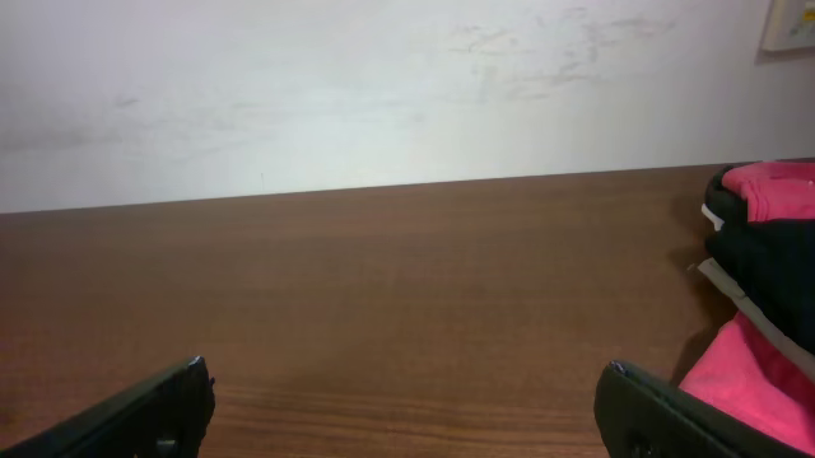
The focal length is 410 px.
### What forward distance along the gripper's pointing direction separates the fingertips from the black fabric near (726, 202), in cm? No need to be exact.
about 29 centimeters

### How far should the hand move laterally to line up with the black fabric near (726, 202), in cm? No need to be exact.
30 centimeters right

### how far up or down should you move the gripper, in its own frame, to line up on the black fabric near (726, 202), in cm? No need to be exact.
7 centimeters down

